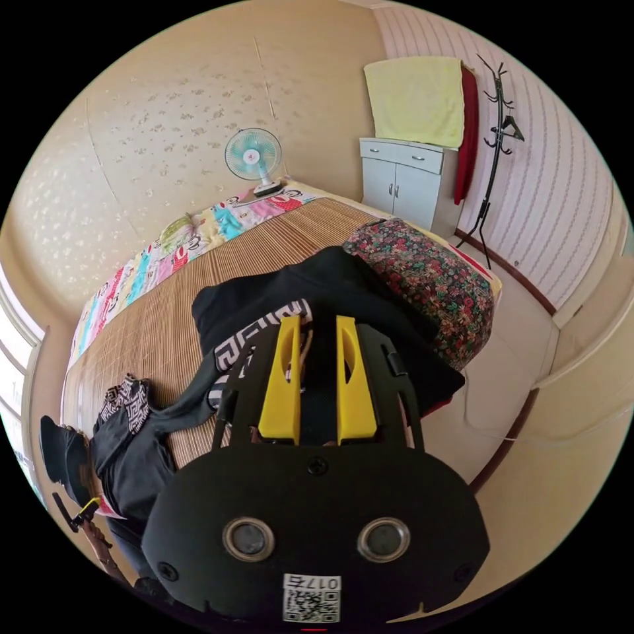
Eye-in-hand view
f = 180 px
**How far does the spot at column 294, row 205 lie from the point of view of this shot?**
900 millimetres.

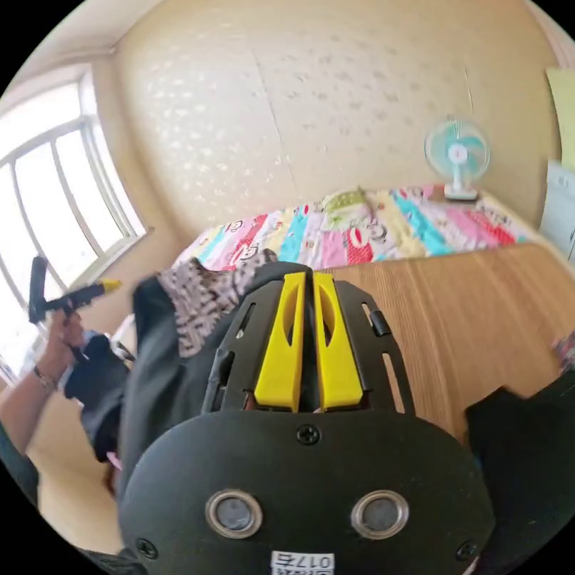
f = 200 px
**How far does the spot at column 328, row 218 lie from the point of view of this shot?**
1142 millimetres.

